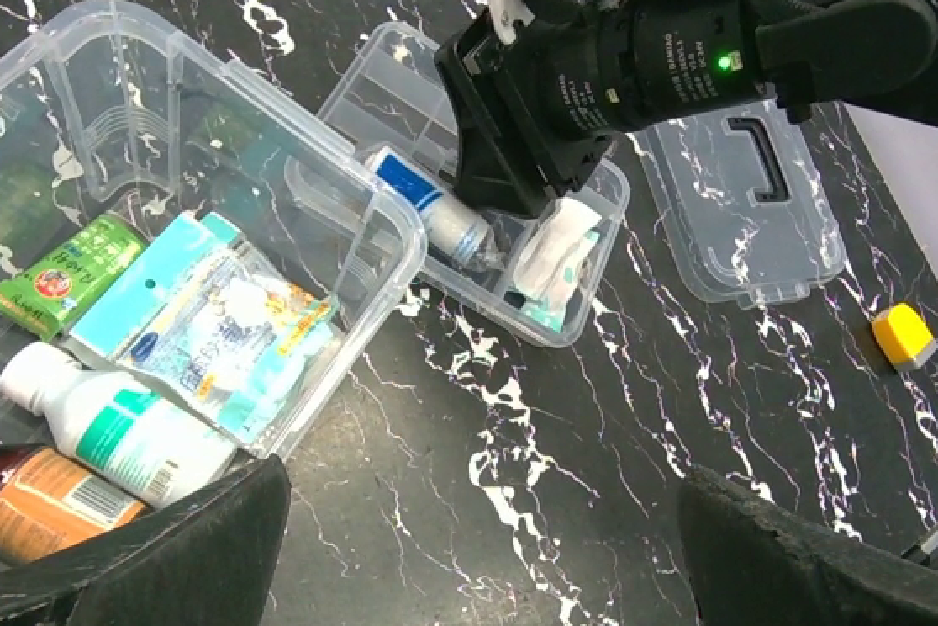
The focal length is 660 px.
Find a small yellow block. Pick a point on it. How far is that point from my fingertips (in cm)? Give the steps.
Where the fingertips would meet: pixel (479, 477), depth ≈ 14.9 cm
Small yellow block: pixel (903, 334), depth ≈ 56.2 cm
Ahead = object depth - fingertip depth = 56.2 - 14.9 = 41.3 cm
Right of the fingertips ≈ 36.1 cm
Down from the fingertips ≈ -7.0 cm
Total distance = √(ahead² + right² + down²) = √(41.3² + 36.1² + (-7.0)²) = 55.3 cm
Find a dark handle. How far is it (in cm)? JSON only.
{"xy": [774, 164], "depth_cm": 58.2}
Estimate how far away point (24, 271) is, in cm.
30.8
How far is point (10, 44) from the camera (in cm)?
35.4
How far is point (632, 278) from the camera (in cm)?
48.4
